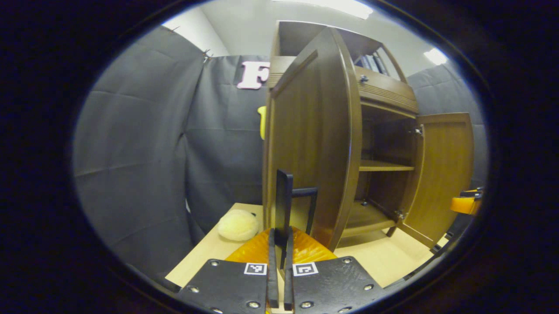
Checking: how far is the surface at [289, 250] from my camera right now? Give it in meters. Approximately 0.084 m.
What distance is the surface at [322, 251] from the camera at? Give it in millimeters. Its depth is about 80 mm.
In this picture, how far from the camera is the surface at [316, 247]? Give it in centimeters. About 8.6 cm from the camera.
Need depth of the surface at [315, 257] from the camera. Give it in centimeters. About 7.4 cm.
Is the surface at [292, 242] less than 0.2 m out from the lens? Yes
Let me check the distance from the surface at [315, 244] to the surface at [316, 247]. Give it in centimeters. They're about 0.5 cm apart.
